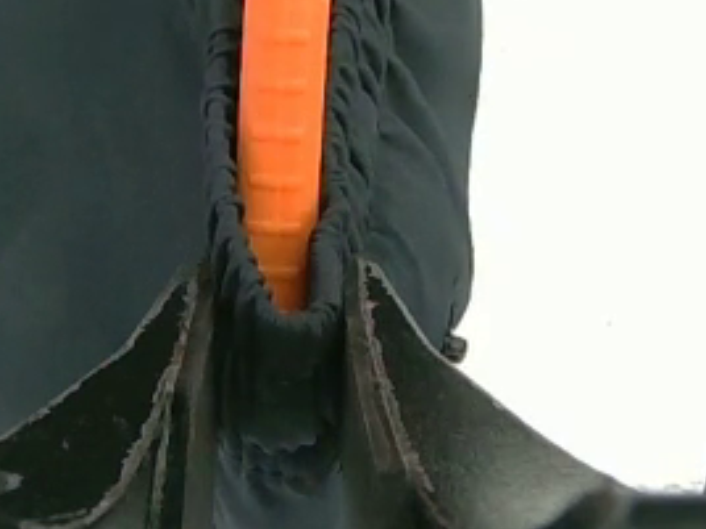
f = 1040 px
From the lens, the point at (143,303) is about 10 in away.
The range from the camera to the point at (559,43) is 11 in.
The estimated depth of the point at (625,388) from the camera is 11 in.
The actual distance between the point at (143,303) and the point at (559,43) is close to 5 in.
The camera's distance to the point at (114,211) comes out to 10 in.
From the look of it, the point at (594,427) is 11 in from the camera.
